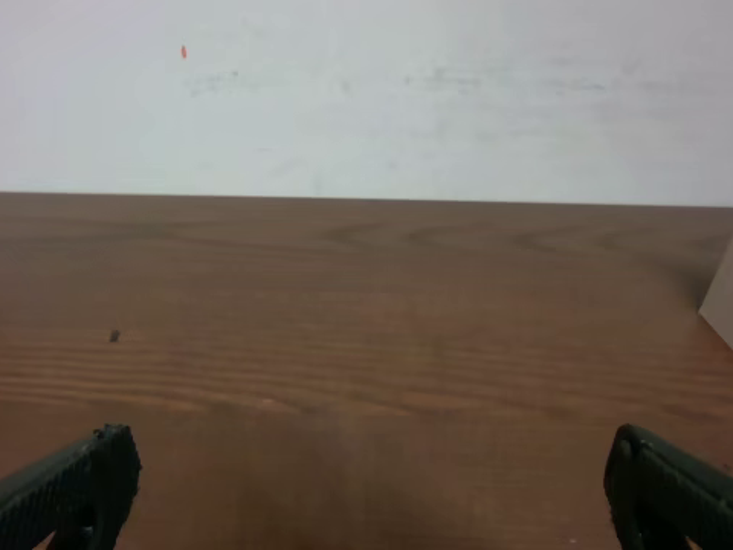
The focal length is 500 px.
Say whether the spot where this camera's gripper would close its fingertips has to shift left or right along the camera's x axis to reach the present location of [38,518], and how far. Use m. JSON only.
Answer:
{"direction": "left", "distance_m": 0.046}

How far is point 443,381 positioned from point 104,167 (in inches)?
19.52

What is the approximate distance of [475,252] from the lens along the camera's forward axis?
505 millimetres

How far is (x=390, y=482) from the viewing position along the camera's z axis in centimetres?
27.6

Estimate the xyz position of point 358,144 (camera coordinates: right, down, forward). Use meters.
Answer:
(-0.010, -0.152, 0.580)

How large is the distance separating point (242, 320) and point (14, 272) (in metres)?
0.238

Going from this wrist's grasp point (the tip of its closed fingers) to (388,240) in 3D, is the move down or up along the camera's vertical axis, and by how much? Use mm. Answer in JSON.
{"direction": "up", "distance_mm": 70}

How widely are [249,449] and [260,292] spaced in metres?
0.169

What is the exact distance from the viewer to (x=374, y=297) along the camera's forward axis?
43.4 centimetres

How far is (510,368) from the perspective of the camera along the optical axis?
35.8 cm

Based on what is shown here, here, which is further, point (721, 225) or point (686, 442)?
point (721, 225)

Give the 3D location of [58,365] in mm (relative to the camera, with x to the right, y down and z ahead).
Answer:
(-220, 65, 351)

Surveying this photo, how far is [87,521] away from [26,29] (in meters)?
0.617

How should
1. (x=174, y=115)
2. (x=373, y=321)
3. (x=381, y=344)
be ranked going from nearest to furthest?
(x=381, y=344)
(x=373, y=321)
(x=174, y=115)

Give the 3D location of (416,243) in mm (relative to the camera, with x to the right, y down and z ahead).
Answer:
(52, -33, 519)

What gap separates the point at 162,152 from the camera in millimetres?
589

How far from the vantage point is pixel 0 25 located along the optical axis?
519 millimetres

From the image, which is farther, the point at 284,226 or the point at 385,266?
the point at 284,226

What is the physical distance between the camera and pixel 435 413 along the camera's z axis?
320 mm

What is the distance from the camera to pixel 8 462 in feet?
0.922

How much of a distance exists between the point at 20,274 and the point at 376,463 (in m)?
0.384

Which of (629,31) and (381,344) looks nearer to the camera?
(381,344)

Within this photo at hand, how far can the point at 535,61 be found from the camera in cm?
52.7

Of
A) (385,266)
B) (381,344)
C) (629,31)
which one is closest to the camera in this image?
(381,344)

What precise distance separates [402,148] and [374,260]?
16.8 centimetres

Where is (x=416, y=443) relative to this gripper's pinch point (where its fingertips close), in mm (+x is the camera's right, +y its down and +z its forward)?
(32, 68, 205)

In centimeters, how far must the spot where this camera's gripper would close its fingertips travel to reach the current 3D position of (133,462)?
4.4
